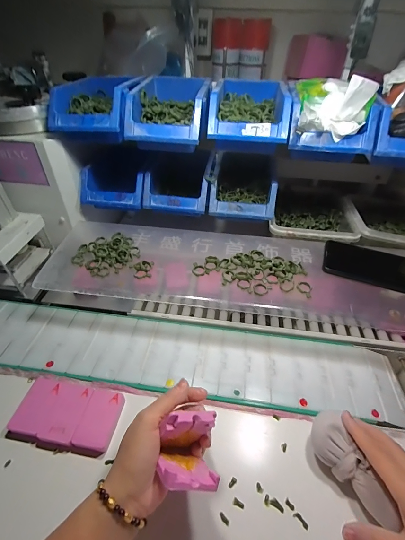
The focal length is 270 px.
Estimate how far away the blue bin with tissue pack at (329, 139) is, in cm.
44.9
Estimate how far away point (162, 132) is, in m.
0.46
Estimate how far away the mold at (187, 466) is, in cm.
27.4
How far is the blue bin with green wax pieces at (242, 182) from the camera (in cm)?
55.4
